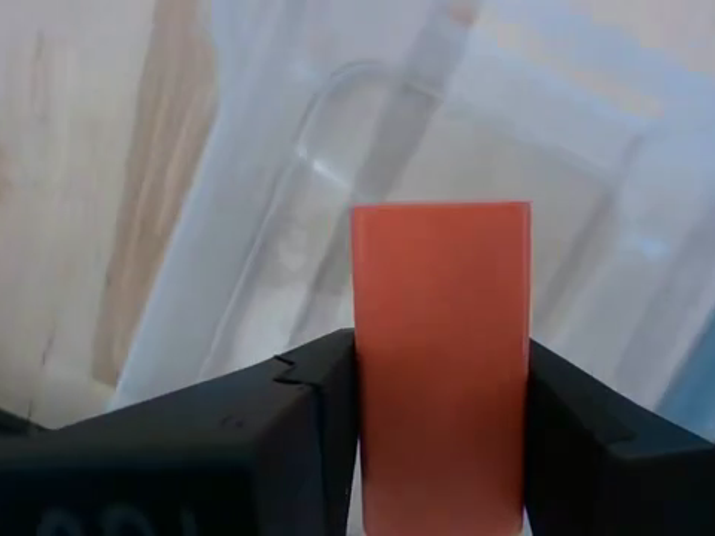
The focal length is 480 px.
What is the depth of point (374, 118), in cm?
18.9
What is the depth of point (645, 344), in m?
0.21
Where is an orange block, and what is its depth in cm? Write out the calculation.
Location: (440, 253)
Edges: (359, 369), (526, 369)
Apparent size = 526 − 359 = 167 px
Real size ≈ 2.9 cm
Depth = focal length × real size / apparent size = 480 × 2.9 / 167 = 8.3 cm
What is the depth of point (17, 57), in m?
0.19
